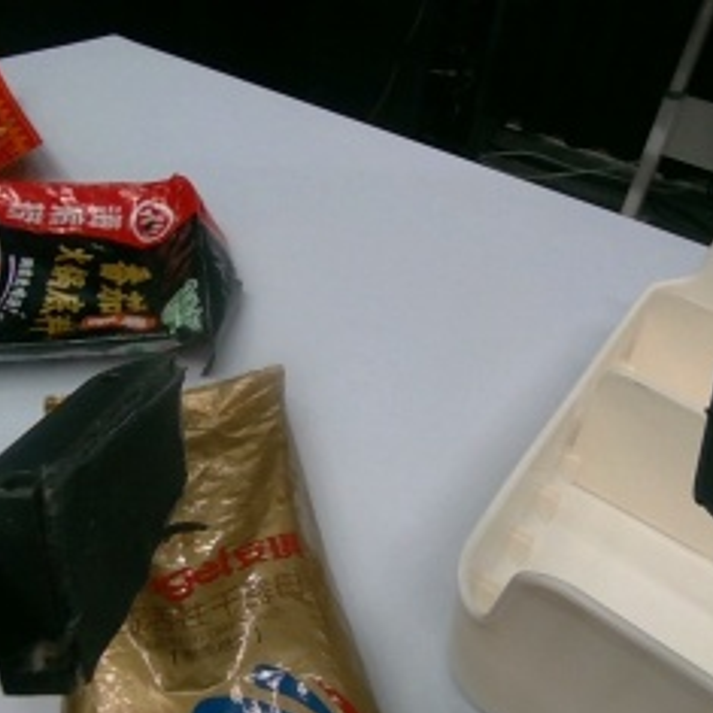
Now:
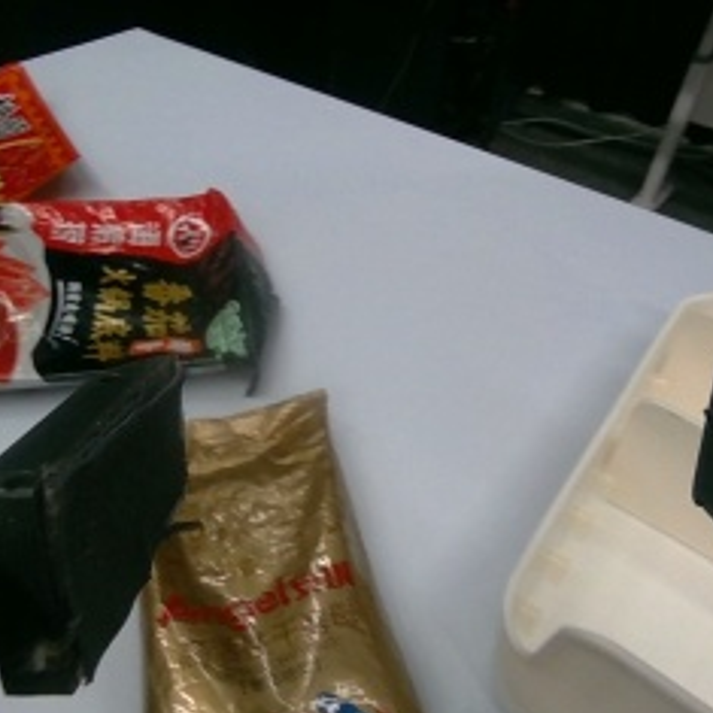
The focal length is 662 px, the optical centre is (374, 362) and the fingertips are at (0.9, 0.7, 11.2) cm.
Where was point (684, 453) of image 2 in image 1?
[657, 438]
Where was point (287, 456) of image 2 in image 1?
[239, 429]
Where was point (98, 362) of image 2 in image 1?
[46, 335]
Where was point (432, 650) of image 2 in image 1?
[385, 630]
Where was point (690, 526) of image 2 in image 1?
[664, 512]
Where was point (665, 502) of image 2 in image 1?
[636, 486]
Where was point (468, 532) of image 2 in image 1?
[427, 512]
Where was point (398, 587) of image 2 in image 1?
[351, 563]
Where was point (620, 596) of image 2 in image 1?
[587, 573]
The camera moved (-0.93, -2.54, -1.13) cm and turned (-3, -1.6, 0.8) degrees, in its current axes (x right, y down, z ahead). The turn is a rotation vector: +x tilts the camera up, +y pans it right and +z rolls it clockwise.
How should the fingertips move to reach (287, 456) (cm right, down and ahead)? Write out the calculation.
Same point in image 1: (239, 429)
Lens distortion: small
Without the rotation = (239, 429) rotated by (3, 1.6, -0.8) degrees = (259, 396)
Shift in y = 396 − 456 = -60 px
Pixels from centre = 396 − 362 = 34 px
Depth = (focal length × move down − pixels from centre × move ahead) / shift = (662 × (-2.54) − 34 × (-1.13)) / (-60) = (-1681.48 − (-38.42)) / (-60) = -1643.06 / (-60) = 27.4 cm
Right of the camera = (x − centre x) × depth / focal length = (287 − 374) × 27.4 / 662 = -3.6 cm
Down from the camera = (y − centre y) × depth / focal length = (456 − 362) × 27.4 / 662 = 3.9 cm
From the fingertips = (right, down, depth) − fingertips = (-3.6, 3.9, 27.4) − (0.9, 0.7, 11.2) = (-4.5, 3.2, 16.2) cm
Between the fingers? no
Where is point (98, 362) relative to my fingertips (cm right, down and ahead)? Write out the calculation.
Same point in image 1: (46, 335)
Lens distortion: small
Without the rotation = (46, 335) rotated by (3, 1.6, -0.8) degrees = (67, 305)
Shift in y = 305 − 362 = -57 px
Pixels from centre = 305 − 362 = -57 px
Depth = (focal length × move down − pixels from centre × move ahead) / shift = (662 × (-2.54) − (-57) × (-1.13)) / (-57) = (-1681.48 − 64.41) / (-57) = -1745.89 / (-57) = 30.6 cm
Right of the camera = (x − centre x) × depth / focal length = (98 − 374) × 30.6 / 662 = -12.8 cm
Down from the camera = (y − centre y) × depth / focal length = (362 − 362) × 30.6 / 662 = 0.0 cm
From the fingertips = (right, down, depth) − fingertips = (-12.8, 0.0, 30.6) − (0.9, 0.7, 11.2) = (-13.7, -0.7, 19.4) cm
Between the fingers? no
